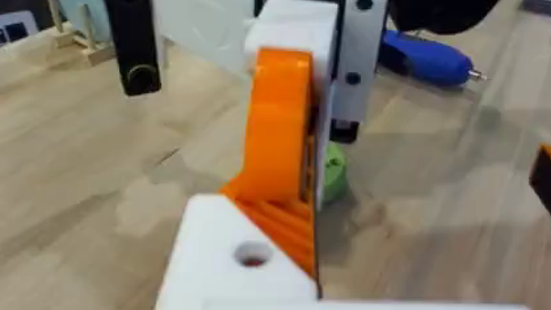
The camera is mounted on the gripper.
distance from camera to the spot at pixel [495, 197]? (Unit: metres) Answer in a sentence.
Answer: The range from the camera to the spot at pixel [495, 197] is 0.41 metres.
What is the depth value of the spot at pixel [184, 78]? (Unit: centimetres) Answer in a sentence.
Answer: Relative to the camera, the spot at pixel [184, 78] sits at a depth of 56 centimetres.
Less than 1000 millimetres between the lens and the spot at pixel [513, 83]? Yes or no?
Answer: yes
